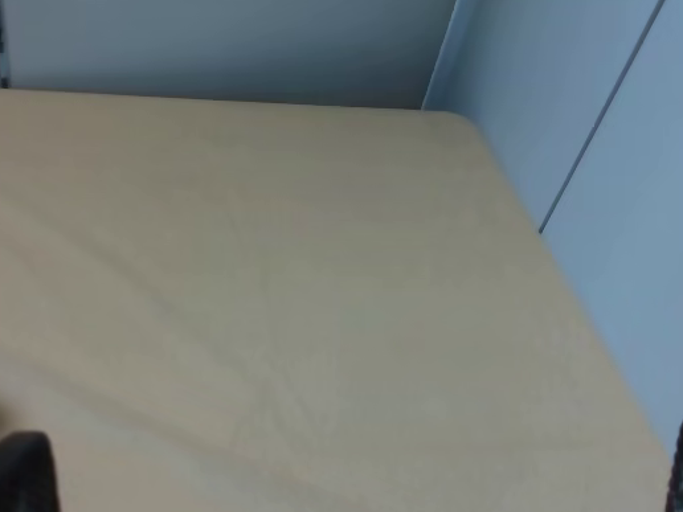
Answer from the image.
How far away from the viewer does the point at <393, 285> sit? No need to be exact. Write numbers in words.
Answer:
fifty-seven centimetres
How far away from the viewer does the point at <381, 496> sit? No need to be exact. Write numbers in words.
Answer:
forty-four centimetres
How far away from the viewer does the point at <147, 368> sit? No need to be exact. Write numbers in words.
Answer:
forty-seven centimetres
